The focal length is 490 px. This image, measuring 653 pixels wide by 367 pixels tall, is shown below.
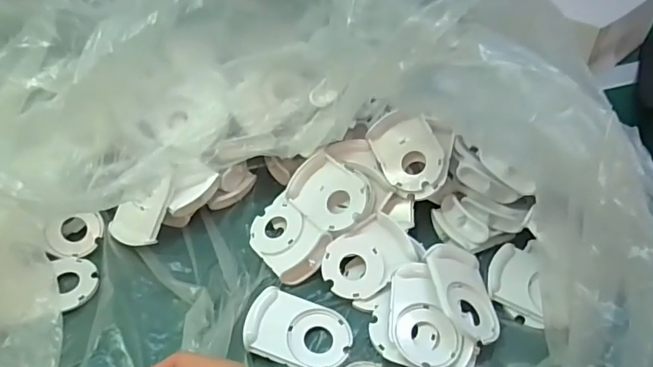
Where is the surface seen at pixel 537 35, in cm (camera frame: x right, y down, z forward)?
(16.3, -11.5, 37.9)

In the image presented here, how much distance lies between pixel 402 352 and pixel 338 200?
0.494ft

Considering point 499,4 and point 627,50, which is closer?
point 499,4

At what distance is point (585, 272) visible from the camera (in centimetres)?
31.7

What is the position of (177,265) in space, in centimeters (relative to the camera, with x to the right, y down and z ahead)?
(-13.8, 7.6, 45.2)

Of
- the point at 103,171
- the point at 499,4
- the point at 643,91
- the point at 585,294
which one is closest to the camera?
the point at 585,294

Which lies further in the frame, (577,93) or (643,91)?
(643,91)

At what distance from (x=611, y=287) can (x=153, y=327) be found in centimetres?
33.9

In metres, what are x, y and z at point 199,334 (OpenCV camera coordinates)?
(-0.098, 0.117, 0.378)

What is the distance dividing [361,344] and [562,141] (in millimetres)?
214

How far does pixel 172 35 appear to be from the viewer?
55.2 centimetres

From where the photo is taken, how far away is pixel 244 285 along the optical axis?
42.6 cm

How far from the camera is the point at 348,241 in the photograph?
0.437 meters

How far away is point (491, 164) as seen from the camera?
1.390 feet

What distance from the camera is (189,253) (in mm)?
462

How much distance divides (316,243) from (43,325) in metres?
0.225

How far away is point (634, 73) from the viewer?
0.657m

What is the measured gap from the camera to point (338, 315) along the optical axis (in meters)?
0.407

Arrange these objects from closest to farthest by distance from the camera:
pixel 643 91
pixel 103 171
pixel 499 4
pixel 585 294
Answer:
pixel 585 294 < pixel 499 4 < pixel 103 171 < pixel 643 91

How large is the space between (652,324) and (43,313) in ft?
1.388

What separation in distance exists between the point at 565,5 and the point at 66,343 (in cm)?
76.8

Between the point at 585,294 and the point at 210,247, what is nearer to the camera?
the point at 585,294

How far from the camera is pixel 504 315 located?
40.7 centimetres
